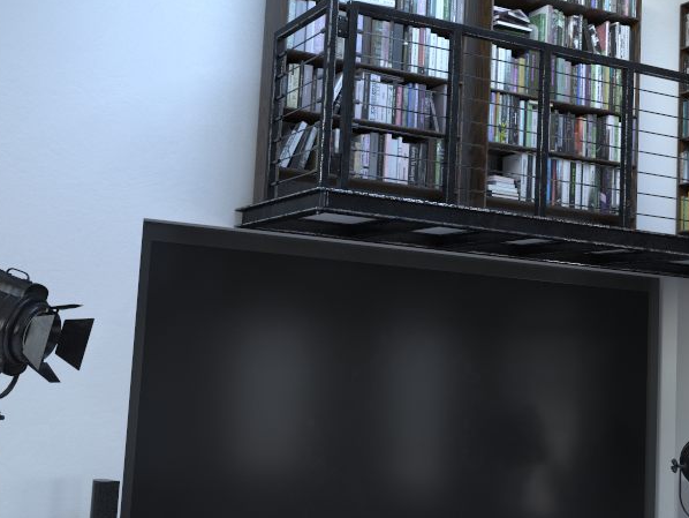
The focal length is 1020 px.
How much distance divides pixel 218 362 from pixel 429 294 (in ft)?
4.22

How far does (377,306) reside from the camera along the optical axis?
5.53 meters

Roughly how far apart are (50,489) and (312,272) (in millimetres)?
1703

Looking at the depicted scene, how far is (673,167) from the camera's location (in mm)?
6412

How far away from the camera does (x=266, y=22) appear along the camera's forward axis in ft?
16.9

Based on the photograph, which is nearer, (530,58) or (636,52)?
(530,58)

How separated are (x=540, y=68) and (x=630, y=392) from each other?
239 cm

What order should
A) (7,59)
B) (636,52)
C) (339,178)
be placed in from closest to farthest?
(339,178) < (7,59) < (636,52)

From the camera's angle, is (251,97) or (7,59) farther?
(251,97)

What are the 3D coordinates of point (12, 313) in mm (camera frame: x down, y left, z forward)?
(203, 1246, 3781)

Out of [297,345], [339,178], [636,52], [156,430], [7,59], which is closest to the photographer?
[339,178]

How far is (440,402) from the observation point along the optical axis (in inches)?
224

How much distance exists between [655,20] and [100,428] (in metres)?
4.18

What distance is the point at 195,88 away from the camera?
4993 mm

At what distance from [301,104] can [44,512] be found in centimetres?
225

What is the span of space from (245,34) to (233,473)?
221cm

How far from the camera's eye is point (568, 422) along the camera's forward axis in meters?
6.08

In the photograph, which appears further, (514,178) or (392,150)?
(514,178)

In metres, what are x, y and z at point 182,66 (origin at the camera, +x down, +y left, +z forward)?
(-0.95, 0.80, 4.97)

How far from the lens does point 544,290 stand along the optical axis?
6050 mm

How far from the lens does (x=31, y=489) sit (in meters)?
4.54

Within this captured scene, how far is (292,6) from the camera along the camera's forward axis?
4.96 m

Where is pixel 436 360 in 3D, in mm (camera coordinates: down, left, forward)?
(558, -503, 5685)
